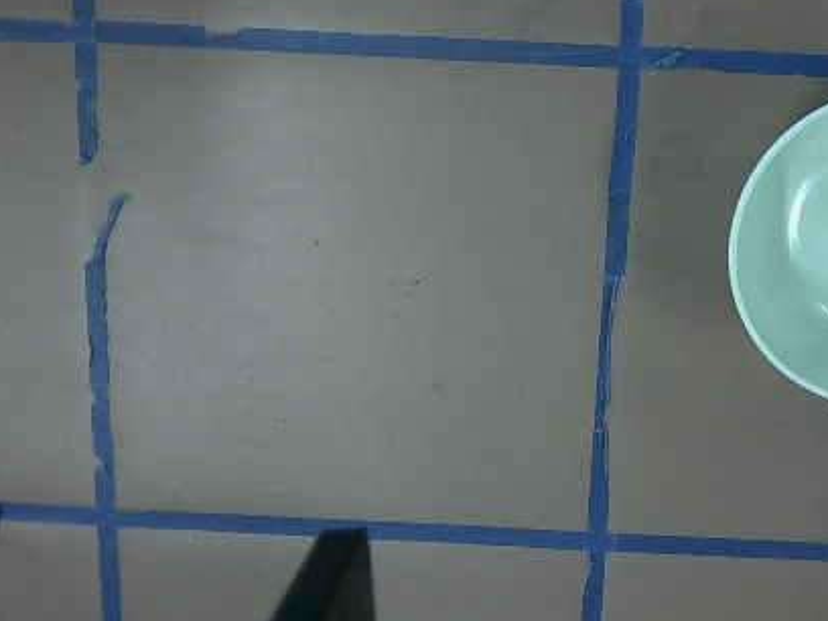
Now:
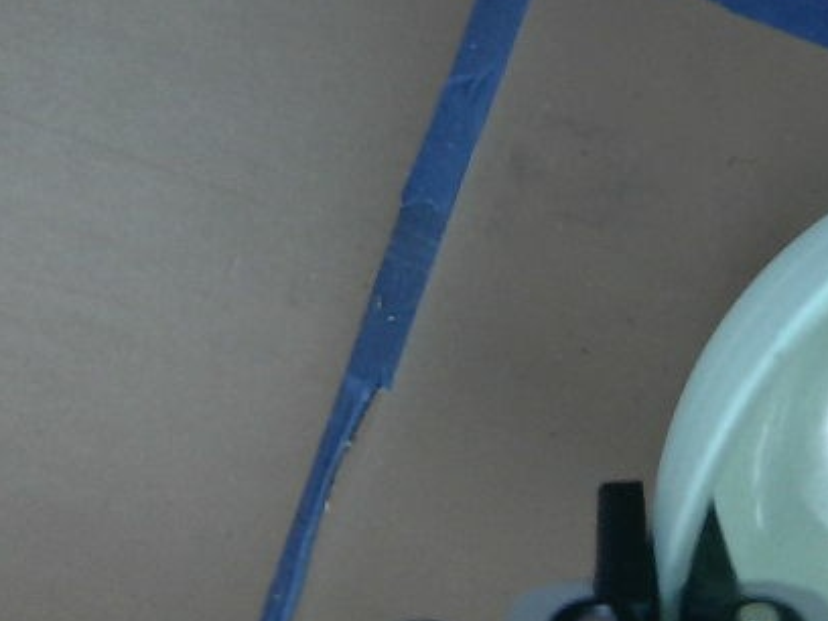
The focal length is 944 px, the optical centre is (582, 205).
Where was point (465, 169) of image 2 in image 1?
[631, 172]
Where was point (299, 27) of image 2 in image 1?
[547, 134]
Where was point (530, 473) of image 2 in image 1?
[697, 297]
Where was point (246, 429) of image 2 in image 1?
[569, 311]
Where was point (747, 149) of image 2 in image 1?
[750, 127]
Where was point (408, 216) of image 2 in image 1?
[613, 199]
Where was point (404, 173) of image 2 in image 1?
[606, 181]
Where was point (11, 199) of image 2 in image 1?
[448, 240]
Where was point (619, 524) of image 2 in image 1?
on the gripper
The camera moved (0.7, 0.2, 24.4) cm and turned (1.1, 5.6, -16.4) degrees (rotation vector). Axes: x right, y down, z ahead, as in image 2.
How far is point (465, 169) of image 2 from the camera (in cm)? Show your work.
In image 1: (631, 172)
Lens distortion: small
Without the rotation = (631, 172) rotated by (-1.1, -5.6, 16.4) degrees = (545, 192)
Shift in x = 545 − 465 = 80 px
Pixels from centre = 545 − 582 = -37 px
Depth = (focal length × move right − pixels from centre × move ahead) / shift = (944 × 0.7 − (-37) × 24.4) / 80 = (660.8 − (-902.8)) / 80 = 1563.6 / 80 = 19.5 cm
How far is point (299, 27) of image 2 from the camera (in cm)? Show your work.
In image 1: (547, 134)
Lens distortion: small
Without the rotation = (547, 134) rotated by (-1.1, -5.6, 16.4) degrees = (474, 131)
Shift in x = 474 − 299 = 175 px
Pixels from centre = 474 − 582 = -108 px
Depth = (focal length × move right − pixels from centre × move ahead) / shift = (944 × 0.7 − (-108) × 24.4) / 175 = (660.8 − (-2635.2)) / 175 = 3296 / 175 = 18.8 cm
